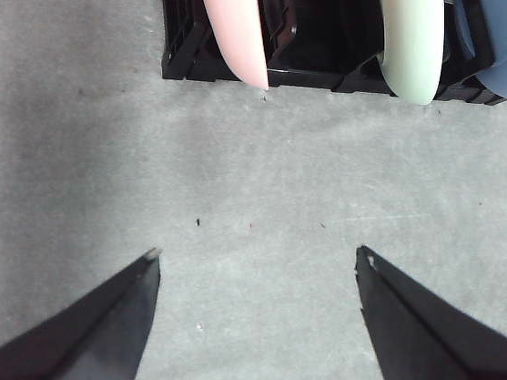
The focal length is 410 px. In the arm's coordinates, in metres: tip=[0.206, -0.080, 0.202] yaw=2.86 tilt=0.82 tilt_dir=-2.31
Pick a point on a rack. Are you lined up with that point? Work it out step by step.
Rack: at (316, 34)
Where the gripper would land, going straight down: (146, 292)
Gap right in the picture ≈ 0.131 m
Gap up in the picture ≈ 0.231 m
Picture right, in the arm's axes = (cos(yaw), sin(yaw)) = (cos(2.86), sin(2.86)) = (-0.961, 0.278)
Picture up, in the arm's axes = (-sin(yaw), cos(yaw)) = (-0.278, -0.961)
Move = gap right × picture right + gap up × picture up = 0.131 × (-0.961, 0.278) + 0.231 × (-0.278, -0.961) = (-0.190, -0.186) m
Goal = tip + move = (0.206, -0.080) + (-0.190, -0.186) = (0.016, -0.266) m
Distance to move = √((-0.190)² + (-0.186)²) = 0.266 m
Lined up (within 0.02 m)? 0.266 ≥ 0.02, so no
